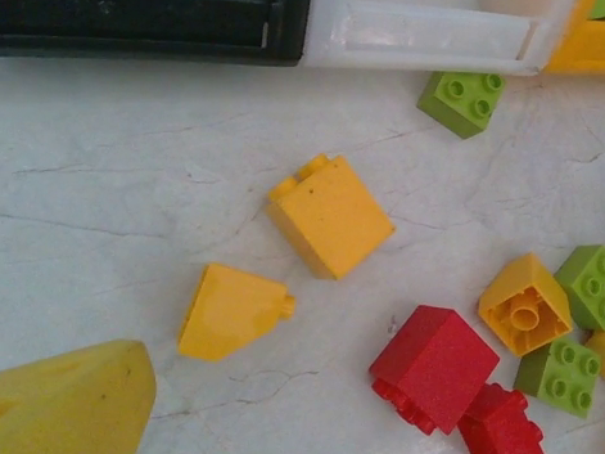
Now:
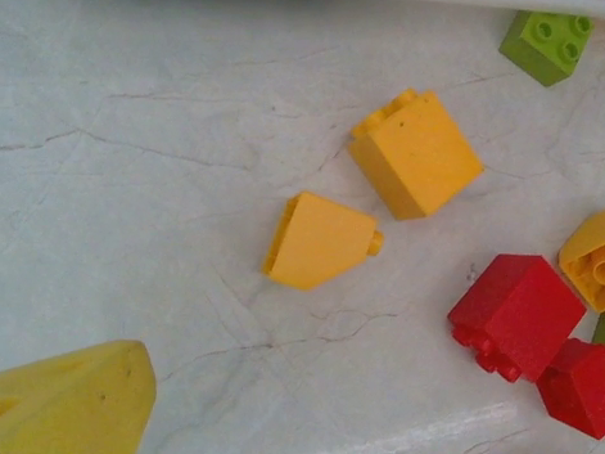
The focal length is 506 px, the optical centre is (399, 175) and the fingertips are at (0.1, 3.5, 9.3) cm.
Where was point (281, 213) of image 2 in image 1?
[197, 280]
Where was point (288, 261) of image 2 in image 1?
[196, 334]
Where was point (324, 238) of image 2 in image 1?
[232, 308]
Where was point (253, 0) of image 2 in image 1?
[168, 70]
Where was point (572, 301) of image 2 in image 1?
[484, 352]
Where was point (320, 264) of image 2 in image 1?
[229, 334]
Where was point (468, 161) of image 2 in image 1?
[378, 222]
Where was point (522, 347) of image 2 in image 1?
[436, 401]
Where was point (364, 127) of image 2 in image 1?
[277, 193]
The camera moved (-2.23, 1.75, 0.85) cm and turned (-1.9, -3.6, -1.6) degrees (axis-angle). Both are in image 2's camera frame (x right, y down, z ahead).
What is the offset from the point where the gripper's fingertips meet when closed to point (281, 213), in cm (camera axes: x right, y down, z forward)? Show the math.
In image 1: (197, 280)
Lens distortion: small
With the camera's turn undone = (197, 280) rotated by (1.9, 3.6, 1.6) degrees = (232, 255)
Parallax in x = 232 - 281 = -49 px
Pixels from centre = 232 - 399 = -167 px
Depth = (focal length * move right - pixels from centre * move ahead) / parallax = (506 * (-2.23) - (-167) * 0.85) / (-49) = (-1128.38 - (-141.95)) / (-49) = -986.43 / (-49) = 20.1 cm
Right of the camera = (x - centre x) * depth / focal length = (281 - 399) * 20.1 / 506 = -4.7 cm
Down from the camera = (y - centre y) * depth / focal length = (213 - 175) * 20.1 / 506 = 1.5 cm
Offset = (right, down, depth) - fingertips = (-4.7, 1.5, 20.1) - (0.1, 3.5, 9.3) = (-4.8, -2.0, 10.8) cm
If I closed now, would that point be between the fingertips? no
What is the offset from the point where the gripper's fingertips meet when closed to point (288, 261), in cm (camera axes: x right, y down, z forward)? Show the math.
In image 1: (196, 334)
Lens distortion: small
With the camera's turn undone = (196, 334) rotated by (1.9, 3.6, 1.6) degrees = (230, 307)
Parallax in x = 230 - 288 = -58 px
Pixels from centre = 230 - 399 = -169 px
Depth = (focal length * move right - pixels from centre * move ahead) / parallax = (506 * (-2.23) - (-169) * 0.85) / (-58) = (-1128.38 - (-143.65)) / (-58) = -984.73 / (-58) = 17.0 cm
Right of the camera = (x - centre x) * depth / focal length = (288 - 399) * 17.0 / 506 = -3.7 cm
Down from the camera = (y - centre y) * depth / focal length = (261 - 175) * 17.0 / 506 = 2.9 cm
Offset = (right, down, depth) - fingertips = (-3.7, 2.9, 17.0) - (0.1, 3.5, 9.3) = (-3.8, -0.6, 7.7) cm
If I closed now, would that point be between the fingertips? no
